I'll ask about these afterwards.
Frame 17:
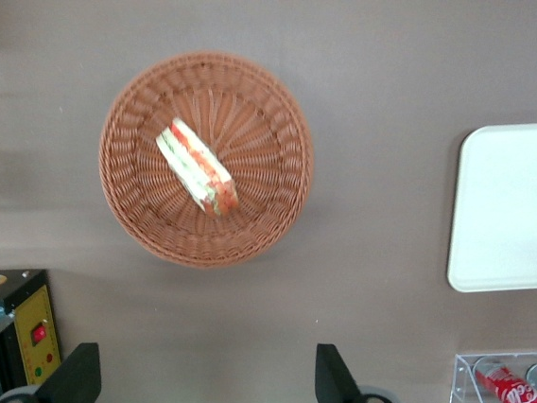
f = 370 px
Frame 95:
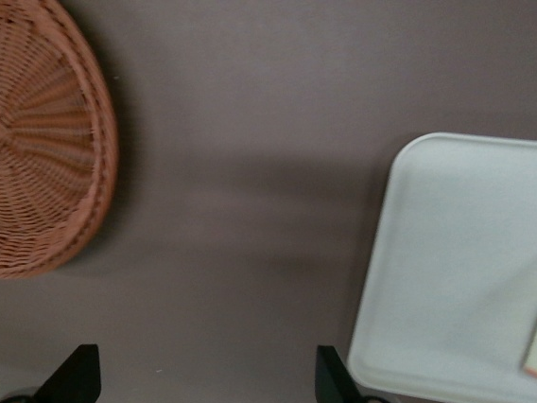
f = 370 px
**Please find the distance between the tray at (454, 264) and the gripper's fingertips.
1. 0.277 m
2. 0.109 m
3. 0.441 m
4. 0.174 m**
1

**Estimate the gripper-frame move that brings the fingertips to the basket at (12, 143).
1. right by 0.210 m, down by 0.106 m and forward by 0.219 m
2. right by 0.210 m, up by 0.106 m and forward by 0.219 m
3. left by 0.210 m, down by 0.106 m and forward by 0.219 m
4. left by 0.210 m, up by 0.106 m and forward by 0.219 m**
4

